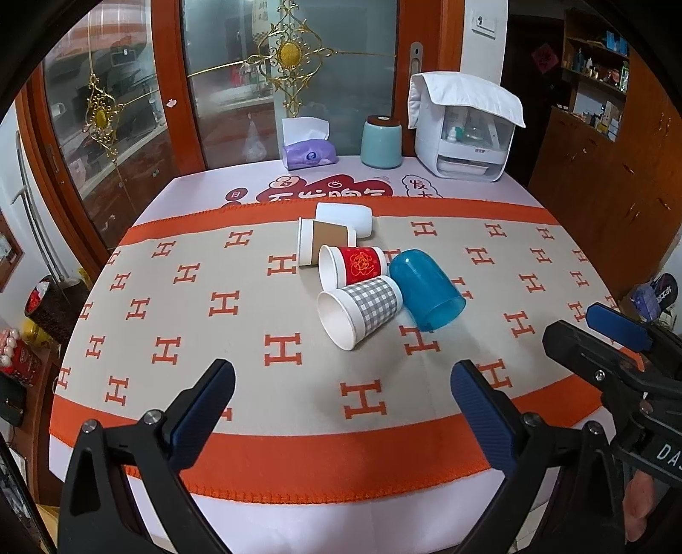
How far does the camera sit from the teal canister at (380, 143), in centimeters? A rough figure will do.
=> 60 cm
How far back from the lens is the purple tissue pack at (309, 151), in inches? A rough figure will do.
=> 25 in
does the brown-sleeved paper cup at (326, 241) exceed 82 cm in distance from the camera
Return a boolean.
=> False
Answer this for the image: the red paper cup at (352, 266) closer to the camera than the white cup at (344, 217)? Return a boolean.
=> True
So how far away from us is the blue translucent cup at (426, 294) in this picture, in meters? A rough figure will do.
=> 0.30 m
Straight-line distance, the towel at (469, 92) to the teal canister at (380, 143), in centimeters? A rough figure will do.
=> 27 cm
